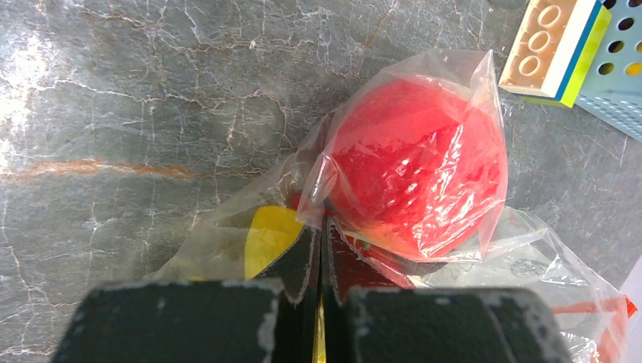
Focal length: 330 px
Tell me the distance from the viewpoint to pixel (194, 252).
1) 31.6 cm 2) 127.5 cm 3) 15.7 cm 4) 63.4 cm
3)

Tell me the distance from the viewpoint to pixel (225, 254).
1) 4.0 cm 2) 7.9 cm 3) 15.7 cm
3)

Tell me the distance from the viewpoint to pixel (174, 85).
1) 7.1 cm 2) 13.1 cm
2)

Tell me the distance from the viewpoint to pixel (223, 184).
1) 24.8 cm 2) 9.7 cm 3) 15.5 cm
3)

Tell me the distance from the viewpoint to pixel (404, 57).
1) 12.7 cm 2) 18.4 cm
2)

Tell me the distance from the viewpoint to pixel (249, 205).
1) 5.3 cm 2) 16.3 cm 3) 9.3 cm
2)

